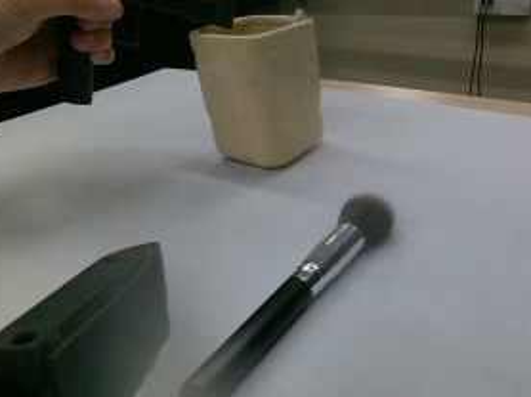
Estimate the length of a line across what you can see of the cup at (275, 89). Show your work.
Actual span ~ 9.7 cm
Edges: (205, 99), (320, 84)
Span in pixels = sqrt((320 - 205)**2 + (99 - 84)**2) = 116 px
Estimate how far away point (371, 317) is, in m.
0.214
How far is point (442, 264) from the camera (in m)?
0.244
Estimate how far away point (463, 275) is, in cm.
23.4
